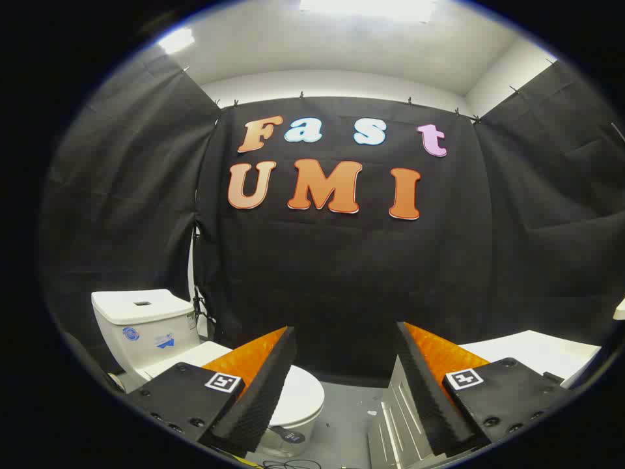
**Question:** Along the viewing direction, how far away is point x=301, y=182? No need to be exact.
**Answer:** Roughly 1.25 m

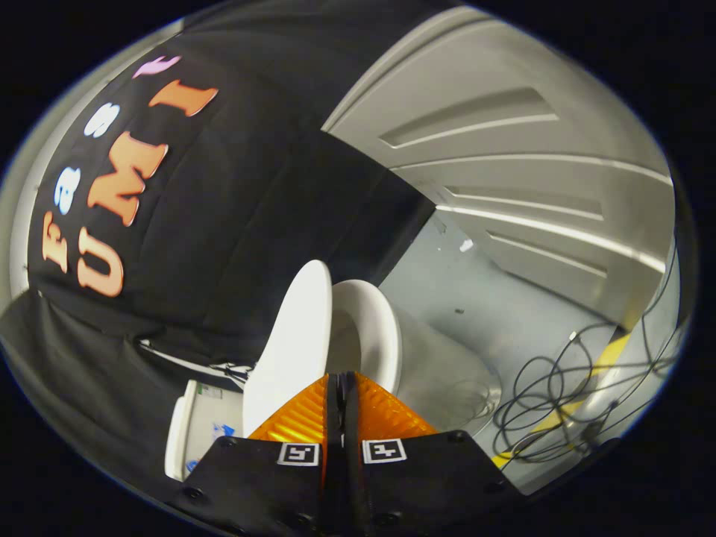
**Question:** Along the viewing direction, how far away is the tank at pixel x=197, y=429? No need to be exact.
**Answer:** Roughly 0.37 m

